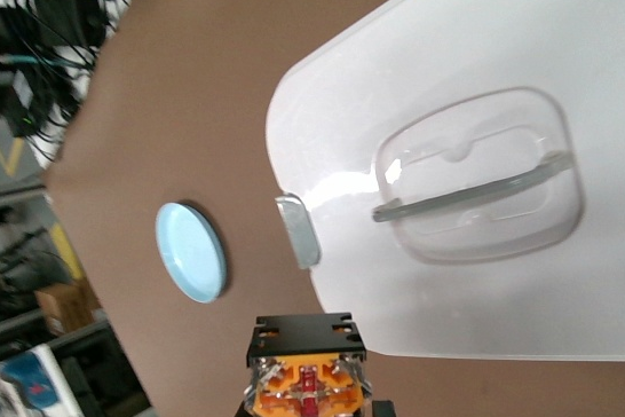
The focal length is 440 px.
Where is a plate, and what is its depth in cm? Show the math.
Pixel: (189, 246)
Edges: (167, 204), (215, 298)
Apparent span = sqrt((215 - 167)**2 + (298 - 204)**2) = 106 px
Physical span ~ 18.4 cm
Depth = focal length * physical span / apparent span = 440 * 18.4 / 106 = 76.4 cm
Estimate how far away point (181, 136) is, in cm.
70.1
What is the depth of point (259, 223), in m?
0.650
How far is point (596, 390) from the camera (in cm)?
41.4
